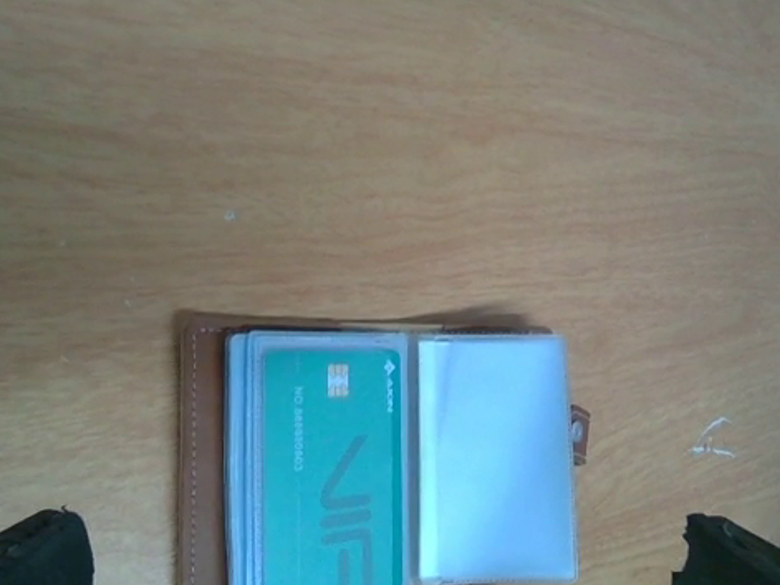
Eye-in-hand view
Right or left: which way to slide the gripper toward the teal credit card seen at (333, 406)? left
From the wrist camera, does the brown card holder seen at (204, 332) show up left or right of the gripper? left
How far back from the lens is the brown card holder seen at (204, 332) in millimeters? Number only. 202
Find the distance between the teal credit card seen at (333, 406) and the camera. [millimeters] Number only. 217
